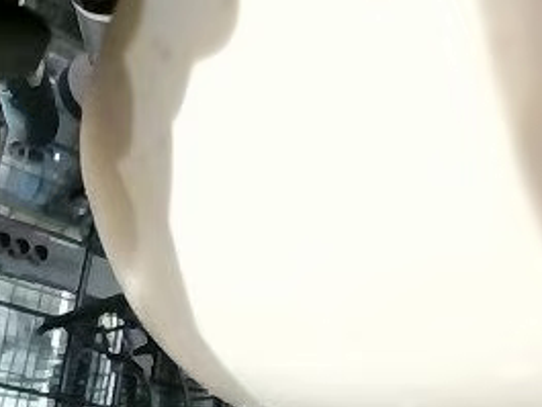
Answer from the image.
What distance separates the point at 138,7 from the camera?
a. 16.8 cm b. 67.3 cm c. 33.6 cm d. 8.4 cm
d

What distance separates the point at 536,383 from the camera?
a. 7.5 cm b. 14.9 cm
a

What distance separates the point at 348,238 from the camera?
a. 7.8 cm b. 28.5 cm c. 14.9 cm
a

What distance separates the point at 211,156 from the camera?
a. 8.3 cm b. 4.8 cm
a

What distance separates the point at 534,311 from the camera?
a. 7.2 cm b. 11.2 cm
a

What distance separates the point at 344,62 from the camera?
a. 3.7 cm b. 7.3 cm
b

